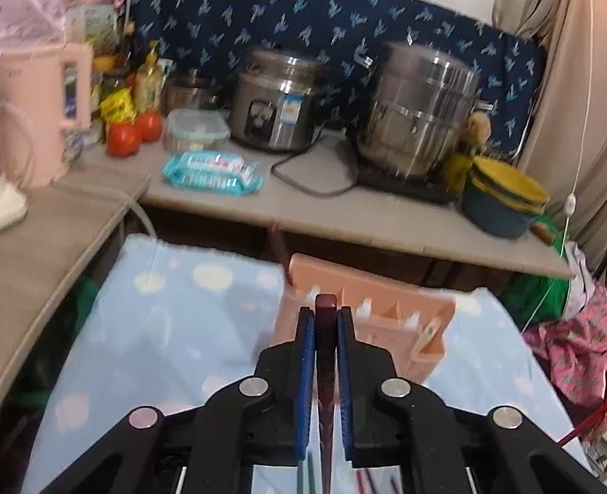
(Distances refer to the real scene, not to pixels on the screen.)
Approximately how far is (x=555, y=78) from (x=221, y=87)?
1.105 m

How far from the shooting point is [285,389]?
79 millimetres

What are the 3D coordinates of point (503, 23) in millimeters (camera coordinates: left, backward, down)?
(-724, -980, -809)

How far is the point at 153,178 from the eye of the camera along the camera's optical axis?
27.25 inches

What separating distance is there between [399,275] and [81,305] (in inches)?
28.66

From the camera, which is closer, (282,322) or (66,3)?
(282,322)

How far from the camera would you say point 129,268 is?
19.31 inches

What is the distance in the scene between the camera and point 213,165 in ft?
2.301

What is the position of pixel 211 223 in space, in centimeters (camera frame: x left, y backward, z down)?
(19.9, -76.1, -4.9)

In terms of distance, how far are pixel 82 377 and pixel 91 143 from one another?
2.087 ft

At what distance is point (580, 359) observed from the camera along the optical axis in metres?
0.862

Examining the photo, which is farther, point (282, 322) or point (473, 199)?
point (473, 199)

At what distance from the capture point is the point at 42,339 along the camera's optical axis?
34.9cm

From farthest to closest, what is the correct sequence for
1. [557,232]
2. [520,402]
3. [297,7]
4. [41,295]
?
[557,232] > [297,7] > [520,402] > [41,295]

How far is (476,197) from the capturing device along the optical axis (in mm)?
833

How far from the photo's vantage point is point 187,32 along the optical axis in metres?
0.990

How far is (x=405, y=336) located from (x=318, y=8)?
101.5cm

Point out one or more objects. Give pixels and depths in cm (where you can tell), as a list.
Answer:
- blue spotted tablecloth [183, 347]: 40.7 cm
- pink kettle [43, 117]: 46.9 cm
- dark red chopstick [326, 458]
- pink utensil holder [383, 318]
